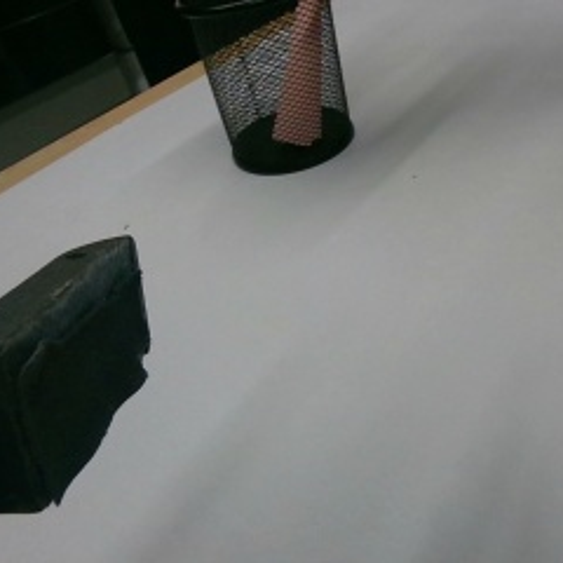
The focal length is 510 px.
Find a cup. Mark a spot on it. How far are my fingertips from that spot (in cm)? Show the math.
Where the fingertips would meet: at (384, 310), depth ~ 11.2 cm
Cup: at (280, 80), depth ~ 28.2 cm
Forward = object depth - fingertip depth = 28.2 - 11.2 = 17.0 cm
Right of the fingertips ~ -4.1 cm
Down from the fingertips ~ -11.8 cm
Distance = sqrt(forward**2 + right**2 + down**2) = sqrt(17.0**2 + (-4.1)**2 + (-11.8)**2) = 21.1 cm
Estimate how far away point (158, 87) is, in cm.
54.2
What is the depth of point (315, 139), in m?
0.307
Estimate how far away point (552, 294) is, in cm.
20.0
